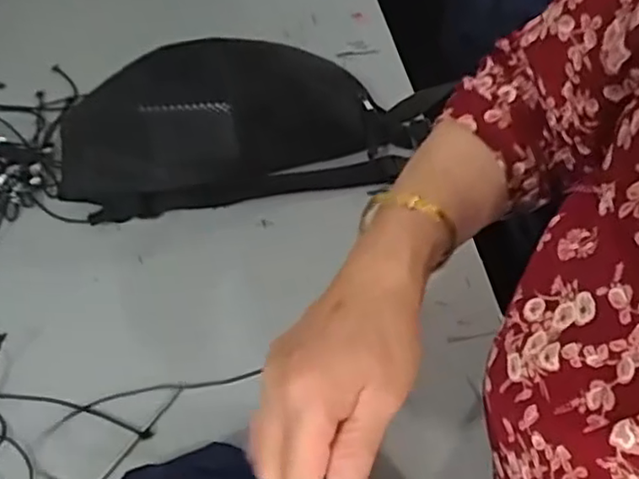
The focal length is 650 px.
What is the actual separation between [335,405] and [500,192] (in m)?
0.158

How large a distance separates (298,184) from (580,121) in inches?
11.61

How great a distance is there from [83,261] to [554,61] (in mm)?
388

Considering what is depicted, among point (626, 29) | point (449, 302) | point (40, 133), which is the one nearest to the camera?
point (626, 29)

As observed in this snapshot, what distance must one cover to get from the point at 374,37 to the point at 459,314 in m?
0.334

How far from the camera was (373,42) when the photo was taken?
68.3 cm

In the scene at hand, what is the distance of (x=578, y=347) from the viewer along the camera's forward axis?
24.9 centimetres

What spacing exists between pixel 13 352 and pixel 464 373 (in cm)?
34.6

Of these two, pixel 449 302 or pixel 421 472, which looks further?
pixel 449 302

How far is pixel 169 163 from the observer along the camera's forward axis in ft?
1.816

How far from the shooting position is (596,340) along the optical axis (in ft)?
0.800

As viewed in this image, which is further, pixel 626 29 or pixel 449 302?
pixel 449 302

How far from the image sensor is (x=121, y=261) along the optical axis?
1.771ft

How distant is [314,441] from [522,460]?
9.4 cm

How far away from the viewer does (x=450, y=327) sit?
0.502 metres

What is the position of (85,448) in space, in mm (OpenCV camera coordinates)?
(-166, 148, 461)

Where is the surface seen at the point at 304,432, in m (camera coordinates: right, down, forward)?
(-0.006, 0.083, 0.280)

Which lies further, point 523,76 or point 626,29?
point 523,76

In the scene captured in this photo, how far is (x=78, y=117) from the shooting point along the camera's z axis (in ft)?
1.747

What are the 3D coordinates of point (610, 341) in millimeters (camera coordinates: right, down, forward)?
(106, 37, 236)

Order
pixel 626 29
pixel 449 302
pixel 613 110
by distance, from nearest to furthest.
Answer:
pixel 626 29
pixel 613 110
pixel 449 302

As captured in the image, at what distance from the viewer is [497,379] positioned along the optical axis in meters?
0.310

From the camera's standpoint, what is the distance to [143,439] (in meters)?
0.461
